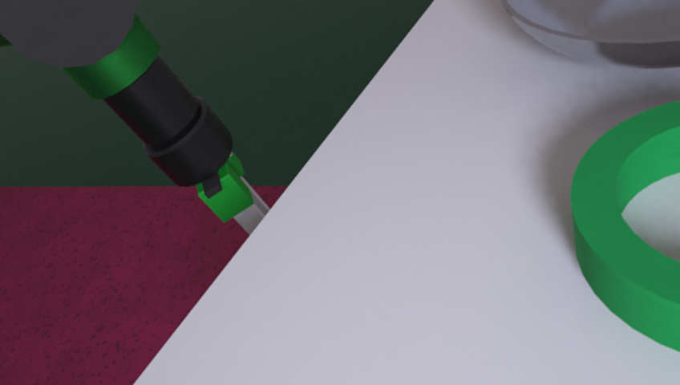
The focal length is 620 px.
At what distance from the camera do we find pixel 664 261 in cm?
19.1

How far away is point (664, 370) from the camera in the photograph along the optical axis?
0.626ft

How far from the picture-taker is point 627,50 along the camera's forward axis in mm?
260

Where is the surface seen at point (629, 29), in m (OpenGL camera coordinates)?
(0.151, 0.085, -0.322)

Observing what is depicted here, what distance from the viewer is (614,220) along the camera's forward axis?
8.20 inches

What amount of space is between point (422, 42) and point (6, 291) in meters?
0.970

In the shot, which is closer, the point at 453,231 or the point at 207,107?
the point at 453,231

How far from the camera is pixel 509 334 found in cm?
21.6

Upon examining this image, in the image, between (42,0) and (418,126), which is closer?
(418,126)

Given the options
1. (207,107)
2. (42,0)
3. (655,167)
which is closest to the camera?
(655,167)

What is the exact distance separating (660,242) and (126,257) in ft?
3.114

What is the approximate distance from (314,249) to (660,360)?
143 millimetres

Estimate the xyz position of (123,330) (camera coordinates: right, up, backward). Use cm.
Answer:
(-32.1, -20.4, -91.4)

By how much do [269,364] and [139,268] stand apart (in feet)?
2.719

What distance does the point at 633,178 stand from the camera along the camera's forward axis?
9.36 inches

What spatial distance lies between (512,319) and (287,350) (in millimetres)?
86

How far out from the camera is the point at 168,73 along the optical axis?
0.444 m

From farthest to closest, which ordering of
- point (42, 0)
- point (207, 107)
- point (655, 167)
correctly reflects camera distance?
point (207, 107) → point (42, 0) → point (655, 167)

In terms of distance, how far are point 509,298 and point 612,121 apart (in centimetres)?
10.8

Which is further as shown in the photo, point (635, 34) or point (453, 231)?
point (635, 34)

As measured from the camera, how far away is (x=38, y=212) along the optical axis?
123.9 centimetres

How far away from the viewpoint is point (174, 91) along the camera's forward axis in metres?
0.445

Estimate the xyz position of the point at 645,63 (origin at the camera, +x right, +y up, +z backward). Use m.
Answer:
(0.132, 0.056, -0.267)
